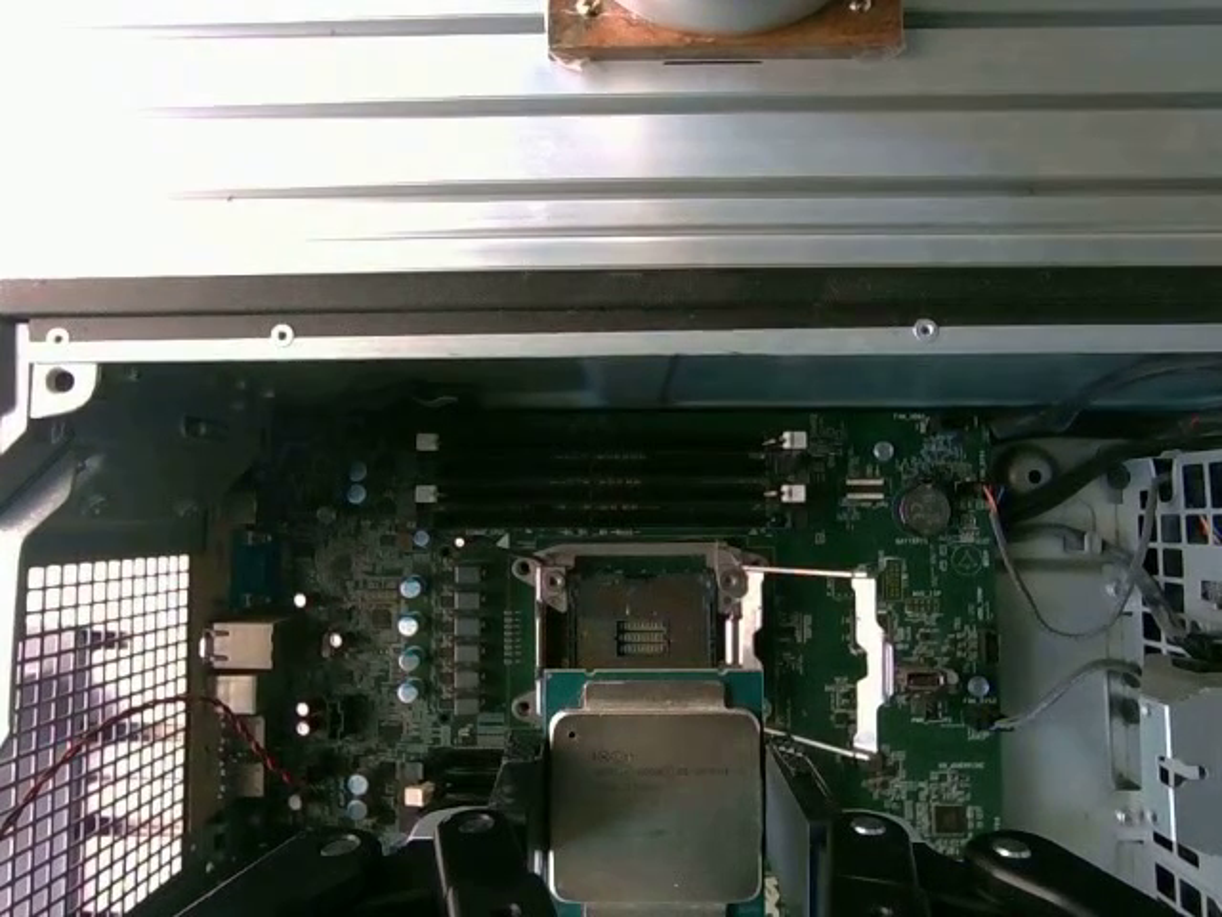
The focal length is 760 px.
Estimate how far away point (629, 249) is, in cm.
33.0
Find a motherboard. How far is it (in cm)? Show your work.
Location: (443, 554)
Edge pixels: (279, 623), (995, 633)
Span in the image = sqrt((995 - 279)**2 + (633 - 623)**2) = 716 px
Physical span ~ 28.0 cm
Distance = focal length * physical span / span in the image = 760 * 28.0 / 716 = 29.7 cm
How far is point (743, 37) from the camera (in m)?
0.33
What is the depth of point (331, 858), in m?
0.10
